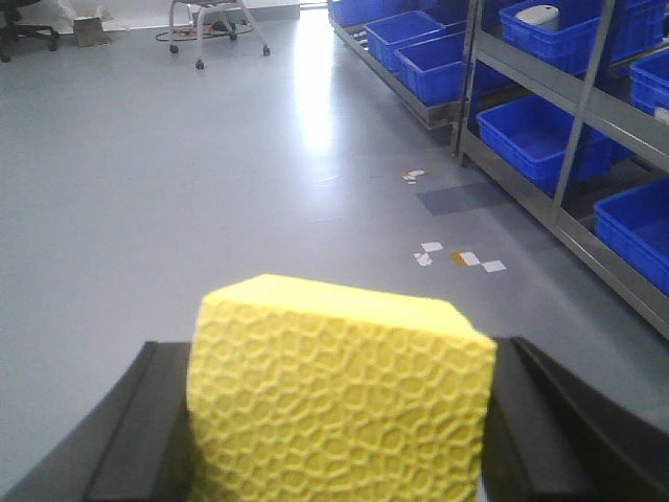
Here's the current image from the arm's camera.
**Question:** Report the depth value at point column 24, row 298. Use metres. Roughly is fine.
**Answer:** 1.7

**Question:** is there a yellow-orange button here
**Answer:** No

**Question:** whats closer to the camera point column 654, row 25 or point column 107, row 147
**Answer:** point column 654, row 25

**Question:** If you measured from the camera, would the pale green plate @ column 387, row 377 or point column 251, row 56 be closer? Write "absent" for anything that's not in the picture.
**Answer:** absent

